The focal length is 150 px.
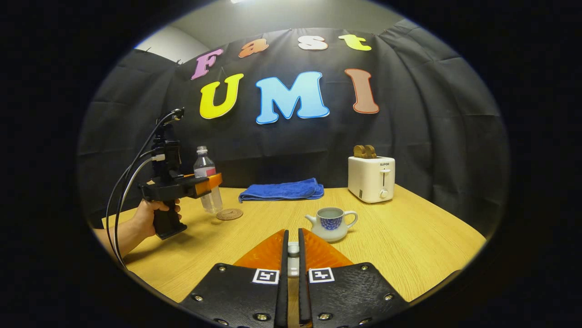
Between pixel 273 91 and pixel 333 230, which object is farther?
pixel 273 91

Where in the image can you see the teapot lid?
[294, 250]

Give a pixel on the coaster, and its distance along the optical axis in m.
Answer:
(229, 214), 0.421 m

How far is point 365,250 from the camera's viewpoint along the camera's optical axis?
0.209 m

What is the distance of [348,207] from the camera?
434 mm

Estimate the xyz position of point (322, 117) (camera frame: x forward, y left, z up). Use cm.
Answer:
(63.5, -14.4, 27.0)

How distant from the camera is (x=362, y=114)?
1.999 ft

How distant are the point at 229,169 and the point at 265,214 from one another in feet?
1.422

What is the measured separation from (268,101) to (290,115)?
0.146 meters

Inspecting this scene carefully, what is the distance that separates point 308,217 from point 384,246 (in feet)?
0.599

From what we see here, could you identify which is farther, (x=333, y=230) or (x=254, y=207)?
(x=254, y=207)

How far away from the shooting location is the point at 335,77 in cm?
59.5

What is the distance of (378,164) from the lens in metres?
0.397

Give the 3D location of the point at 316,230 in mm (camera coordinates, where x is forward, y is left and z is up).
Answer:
(271, -51, -148)

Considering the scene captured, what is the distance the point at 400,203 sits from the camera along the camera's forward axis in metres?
0.375

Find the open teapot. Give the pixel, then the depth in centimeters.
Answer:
(332,223), 25.7 centimeters

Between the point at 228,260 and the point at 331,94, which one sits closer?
the point at 228,260

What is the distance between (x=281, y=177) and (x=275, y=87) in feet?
1.751

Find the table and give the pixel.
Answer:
(409, 237)

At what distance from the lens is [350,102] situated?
0.608 m

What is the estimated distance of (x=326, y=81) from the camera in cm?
60.5
